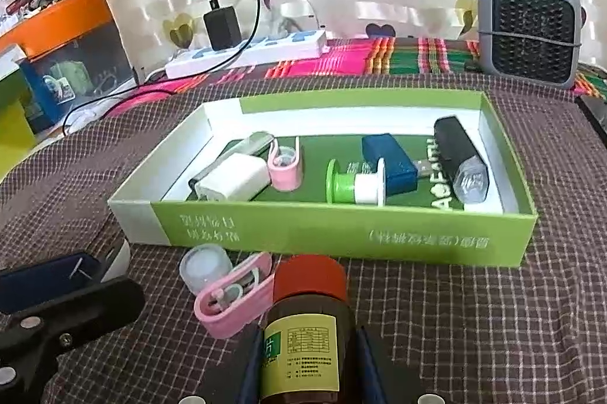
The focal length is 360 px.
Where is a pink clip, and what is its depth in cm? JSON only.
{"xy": [248, 307], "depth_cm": 16.6}
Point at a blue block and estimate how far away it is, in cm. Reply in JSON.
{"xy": [375, 146], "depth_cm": 23.0}
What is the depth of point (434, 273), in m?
0.173
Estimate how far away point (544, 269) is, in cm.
16.1
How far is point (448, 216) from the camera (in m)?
0.152
